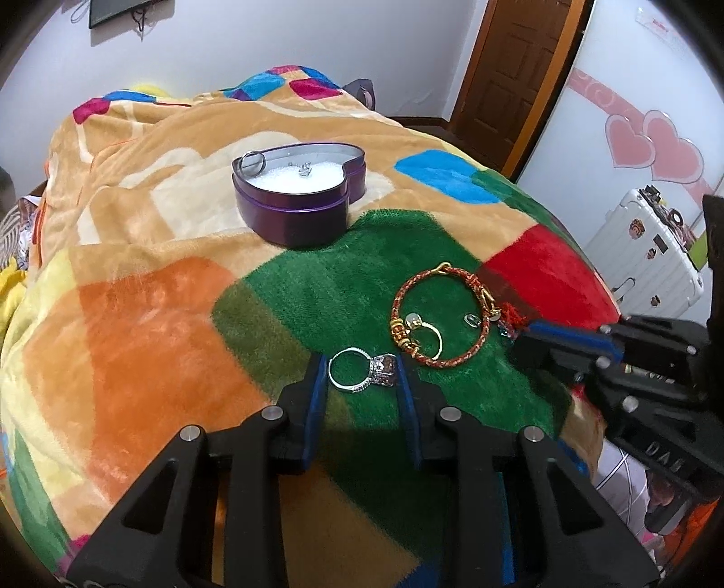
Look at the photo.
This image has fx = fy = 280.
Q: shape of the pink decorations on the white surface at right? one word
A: heart
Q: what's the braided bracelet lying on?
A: The braided bracelet is lying on the blanket.
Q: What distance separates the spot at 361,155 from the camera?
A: Close to 186 mm.
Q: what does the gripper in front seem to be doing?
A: picking up a ring
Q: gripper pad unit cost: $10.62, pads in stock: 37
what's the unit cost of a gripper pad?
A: The gripper pad unit cost is $10.62.
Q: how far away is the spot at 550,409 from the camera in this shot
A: About 114 mm from the camera.
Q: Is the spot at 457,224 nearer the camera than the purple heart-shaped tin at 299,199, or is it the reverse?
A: The nearer one is the purple heart-shaped tin at 299,199.
